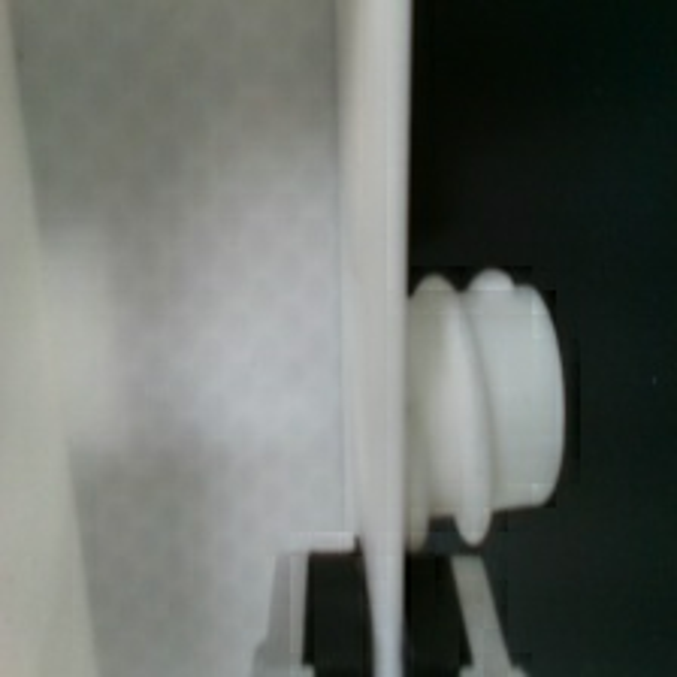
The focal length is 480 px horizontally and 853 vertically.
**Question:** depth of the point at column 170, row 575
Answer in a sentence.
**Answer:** The picture puts the point at column 170, row 575 at a depth of 11.9 cm.

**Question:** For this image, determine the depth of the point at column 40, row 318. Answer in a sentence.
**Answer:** From where the picture was taken, the point at column 40, row 318 is about 10.2 cm away.

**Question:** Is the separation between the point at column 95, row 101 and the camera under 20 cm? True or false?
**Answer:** True

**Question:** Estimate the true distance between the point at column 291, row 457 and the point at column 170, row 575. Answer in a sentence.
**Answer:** Measured point to point, the point at column 291, row 457 and the point at column 170, row 575 are 3.6 cm apart.

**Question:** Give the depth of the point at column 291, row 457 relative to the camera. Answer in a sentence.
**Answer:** Along the camera's viewing axis, the point at column 291, row 457 is 11.2 cm out.

